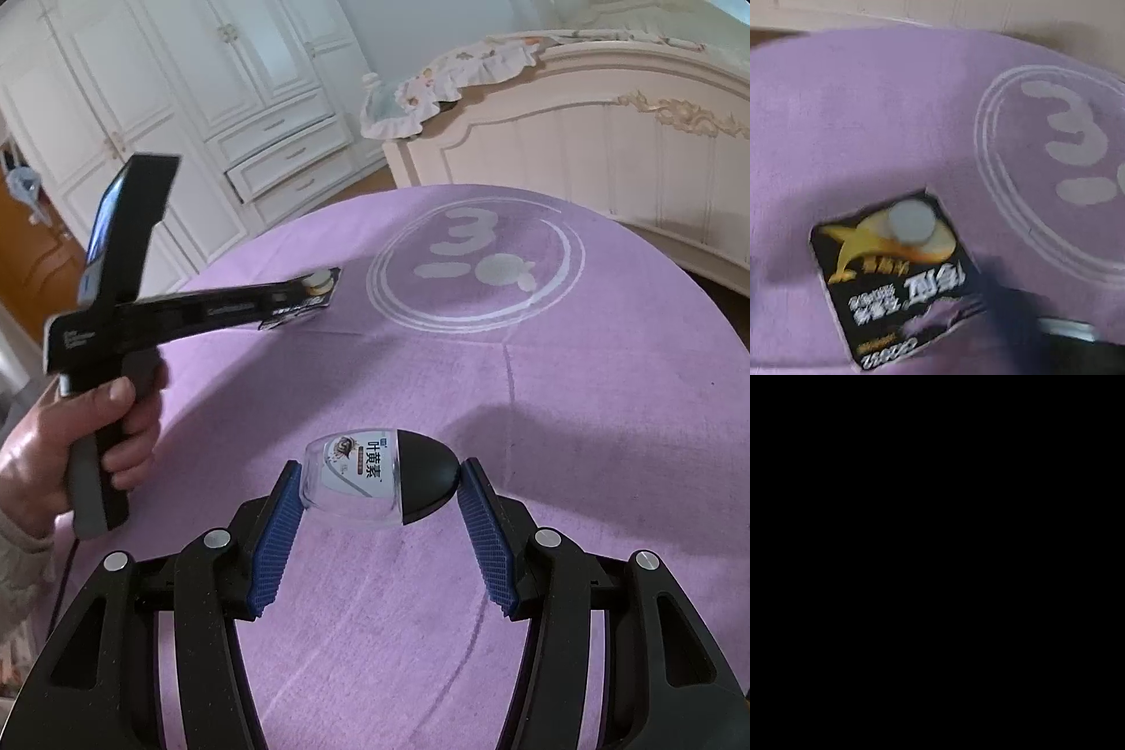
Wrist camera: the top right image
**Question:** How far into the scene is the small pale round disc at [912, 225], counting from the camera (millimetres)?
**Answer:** Approximately 140 millimetres.

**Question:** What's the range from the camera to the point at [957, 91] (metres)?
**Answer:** Approximately 0.19 metres.

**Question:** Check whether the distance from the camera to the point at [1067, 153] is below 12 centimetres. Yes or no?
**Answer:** No.

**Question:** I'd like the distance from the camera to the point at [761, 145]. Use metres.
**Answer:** Approximately 0.15 metres.

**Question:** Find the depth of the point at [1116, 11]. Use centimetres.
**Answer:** Approximately 76 centimetres.

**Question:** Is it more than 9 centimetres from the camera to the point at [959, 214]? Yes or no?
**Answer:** Yes.

